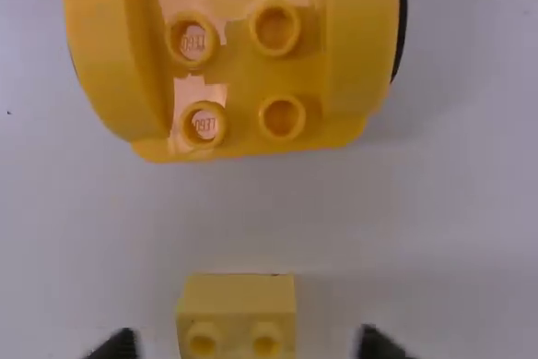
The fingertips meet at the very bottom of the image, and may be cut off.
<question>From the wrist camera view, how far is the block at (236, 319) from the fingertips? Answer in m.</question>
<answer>0.011 metres</answer>
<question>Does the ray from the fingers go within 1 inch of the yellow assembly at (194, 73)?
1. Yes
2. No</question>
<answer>2</answer>
